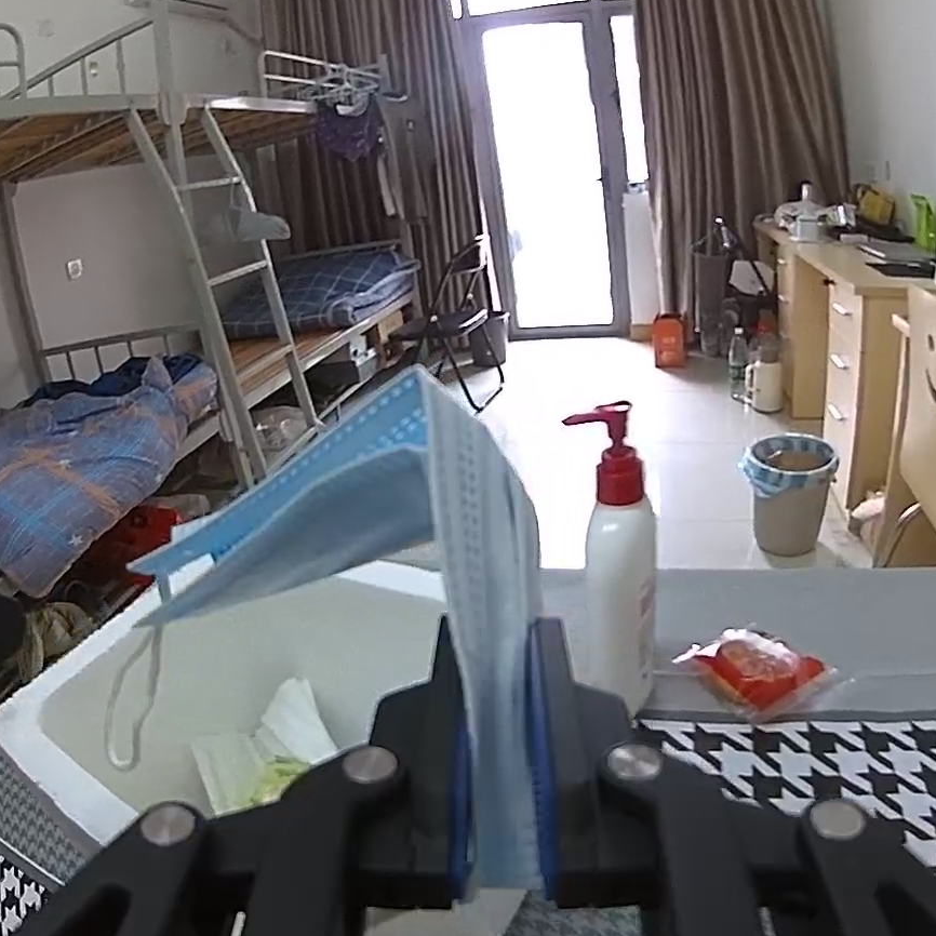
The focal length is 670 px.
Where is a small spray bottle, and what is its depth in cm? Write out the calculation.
Location: (614, 663)
Edges: (586, 560), (657, 557)
Size in pixels = √((657 − 586)² + (560 − 557)²) = 71 px
True size ≈ 3.9 cm
Distance from the camera = focal length × true size / size in pixels = 670 × 3.9 / 71 = 36.8 cm
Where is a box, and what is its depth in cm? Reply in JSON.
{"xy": [362, 633], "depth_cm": 29.2}
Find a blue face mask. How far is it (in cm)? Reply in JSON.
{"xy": [410, 472], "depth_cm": 11.8}
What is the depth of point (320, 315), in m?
3.08
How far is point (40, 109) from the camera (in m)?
1.20
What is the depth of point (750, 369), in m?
2.72
